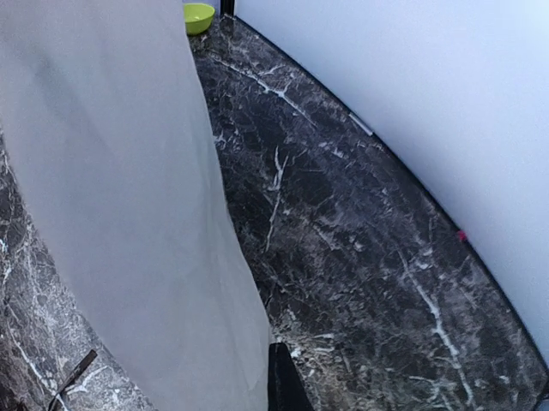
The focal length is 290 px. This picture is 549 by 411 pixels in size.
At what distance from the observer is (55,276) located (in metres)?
0.31

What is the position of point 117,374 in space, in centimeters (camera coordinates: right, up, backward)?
(-17.1, -19.2, -26.7)

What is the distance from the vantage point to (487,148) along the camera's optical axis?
338mm

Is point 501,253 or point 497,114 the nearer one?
point 497,114

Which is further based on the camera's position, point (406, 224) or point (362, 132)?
point (362, 132)

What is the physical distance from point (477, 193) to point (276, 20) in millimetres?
541

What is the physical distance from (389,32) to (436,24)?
86mm

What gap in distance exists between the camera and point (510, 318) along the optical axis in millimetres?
353

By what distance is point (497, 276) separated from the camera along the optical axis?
39.8cm

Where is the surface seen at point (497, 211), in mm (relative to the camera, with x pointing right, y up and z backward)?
(362, -9, -362)

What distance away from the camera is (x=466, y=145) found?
36.9cm

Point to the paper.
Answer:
(111, 188)

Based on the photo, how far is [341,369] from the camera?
0.998 feet

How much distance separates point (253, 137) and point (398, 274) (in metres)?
0.30

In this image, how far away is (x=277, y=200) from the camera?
1.324ft

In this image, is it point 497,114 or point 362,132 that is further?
point 362,132

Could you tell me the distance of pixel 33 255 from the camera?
0.31 meters
